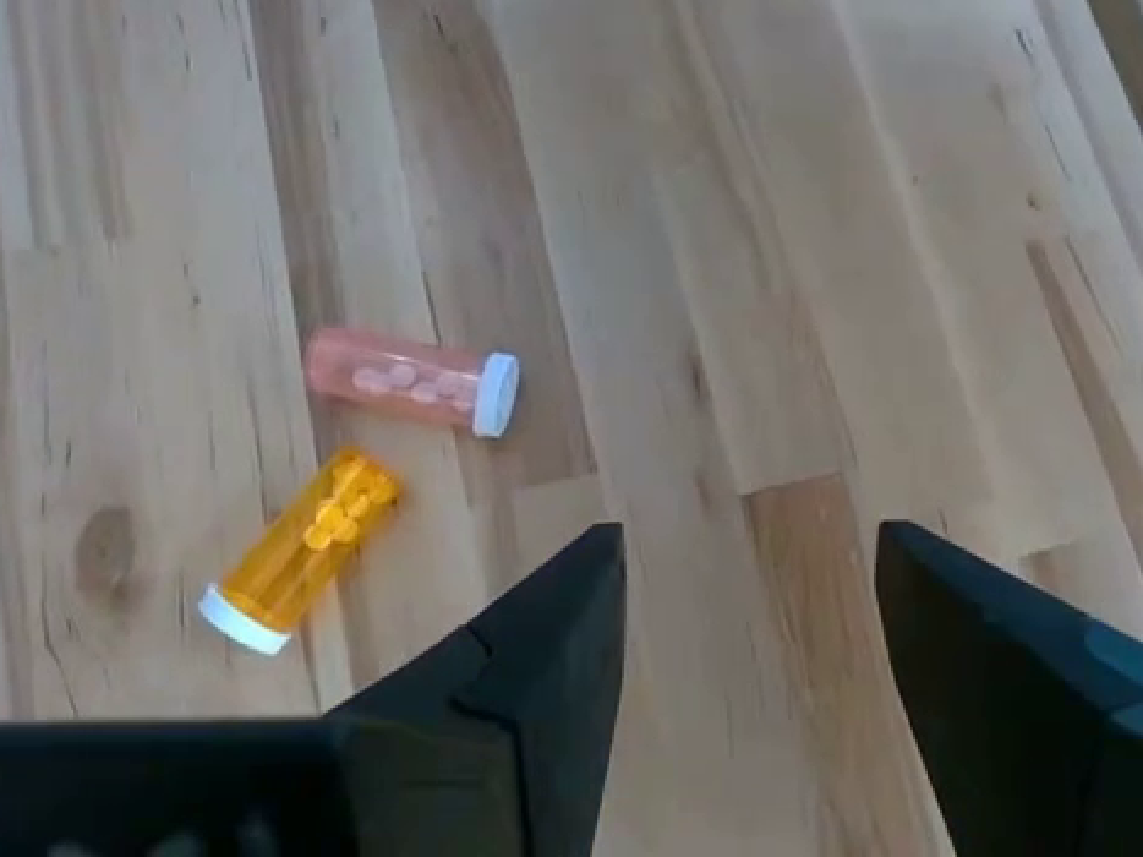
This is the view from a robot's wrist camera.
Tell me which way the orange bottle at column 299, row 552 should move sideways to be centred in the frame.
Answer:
right
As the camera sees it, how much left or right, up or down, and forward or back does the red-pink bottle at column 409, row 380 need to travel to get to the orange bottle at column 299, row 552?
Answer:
left by 2.5 centimetres; down by 5.2 centimetres; back by 2.2 centimetres
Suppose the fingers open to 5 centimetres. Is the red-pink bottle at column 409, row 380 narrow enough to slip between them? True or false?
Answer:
true
